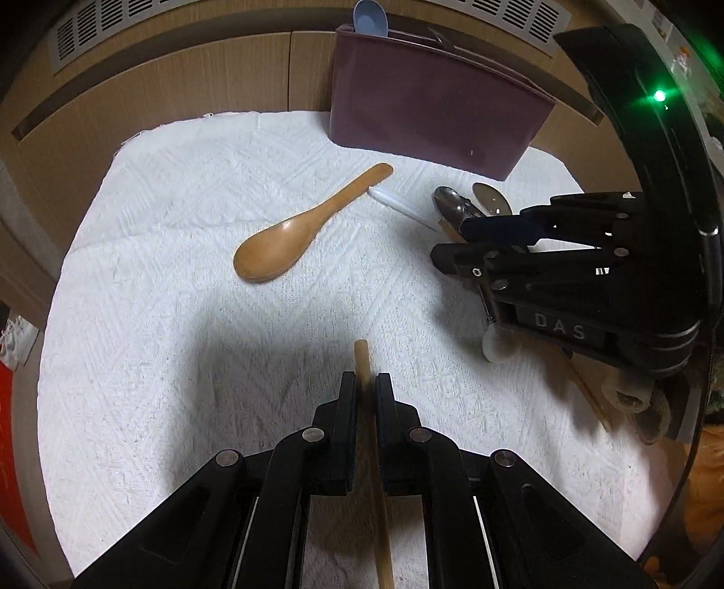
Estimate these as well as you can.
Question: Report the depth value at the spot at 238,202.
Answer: Somewhere near 16.0 centimeters.

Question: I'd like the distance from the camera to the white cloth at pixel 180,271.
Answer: Depth: 13.3 centimeters.

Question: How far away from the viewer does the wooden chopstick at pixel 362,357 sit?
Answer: Estimated at 13.0 centimeters.

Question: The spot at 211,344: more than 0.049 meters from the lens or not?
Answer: Yep.

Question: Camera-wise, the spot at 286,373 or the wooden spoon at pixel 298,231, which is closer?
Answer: The spot at 286,373, it seems.

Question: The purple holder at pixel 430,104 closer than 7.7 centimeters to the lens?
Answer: Nope.

